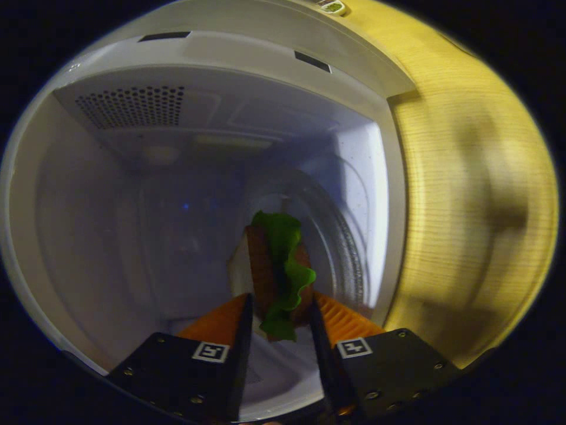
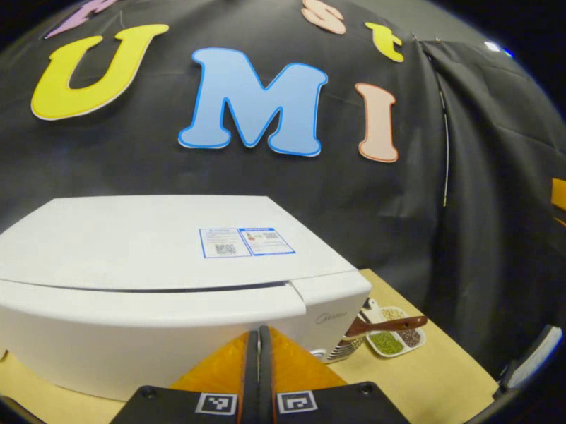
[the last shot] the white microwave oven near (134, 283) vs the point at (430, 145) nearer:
The white microwave oven near (134, 283).
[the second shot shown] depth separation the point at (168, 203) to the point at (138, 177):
5.4 inches.
